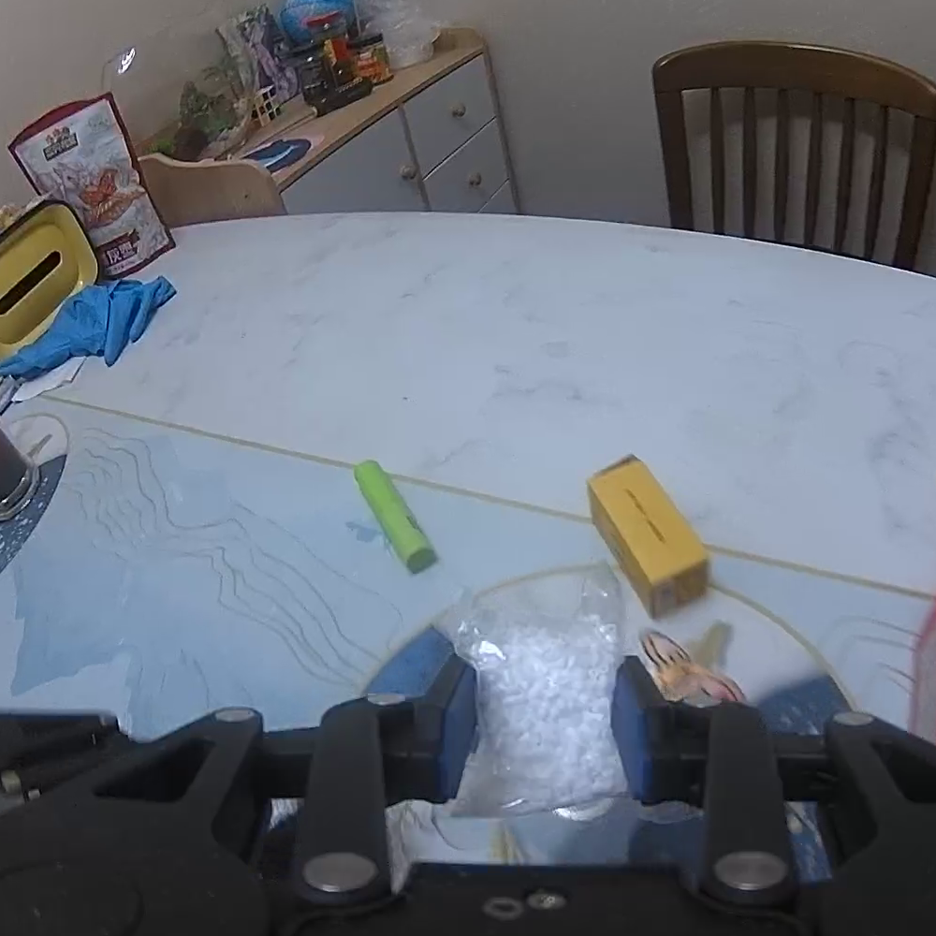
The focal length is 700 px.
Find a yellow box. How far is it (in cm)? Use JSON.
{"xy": [653, 543], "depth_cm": 31.4}
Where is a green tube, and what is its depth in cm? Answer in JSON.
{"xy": [393, 518], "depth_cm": 37.1}
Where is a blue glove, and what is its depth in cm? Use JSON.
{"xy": [96, 319], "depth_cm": 57.6}
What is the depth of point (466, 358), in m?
0.473
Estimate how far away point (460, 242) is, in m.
0.581
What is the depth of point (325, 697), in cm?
32.3
